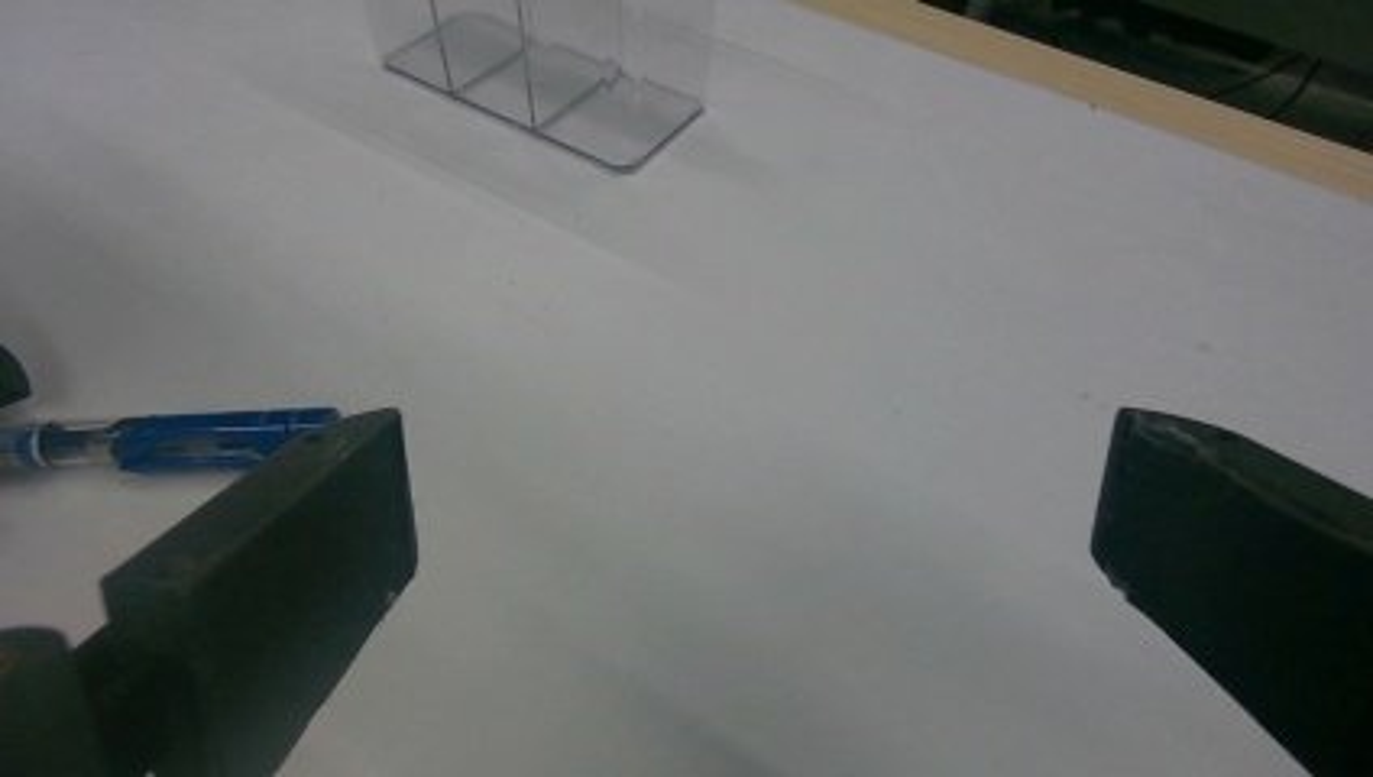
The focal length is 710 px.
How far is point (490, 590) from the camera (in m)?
0.16
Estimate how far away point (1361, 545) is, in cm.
6.0
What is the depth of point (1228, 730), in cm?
15.5
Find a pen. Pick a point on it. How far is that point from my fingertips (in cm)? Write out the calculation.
Where the fingertips would meet: at (740, 428), depth ≈ 11.2 cm
Pen: at (199, 438), depth ≈ 16.7 cm
Ahead = object depth - fingertip depth = 16.7 - 11.2 = 5.5 cm
Right of the fingertips ≈ -12.5 cm
Down from the fingertips ≈ 0.6 cm
Straight-line distance = sqrt(ahead^2 + right^2 + down^2) = sqrt(5.5^2 + (-12.5)^2 + 0.6^2) = 13.7 cm
